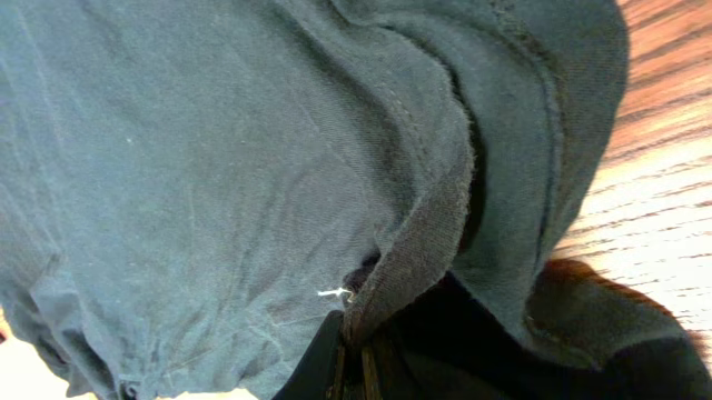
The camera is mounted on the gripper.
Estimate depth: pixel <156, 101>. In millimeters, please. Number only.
143
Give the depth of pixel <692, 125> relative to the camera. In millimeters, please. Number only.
77
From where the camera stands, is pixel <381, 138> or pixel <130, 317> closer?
pixel <381, 138>
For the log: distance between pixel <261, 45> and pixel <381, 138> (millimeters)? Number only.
46
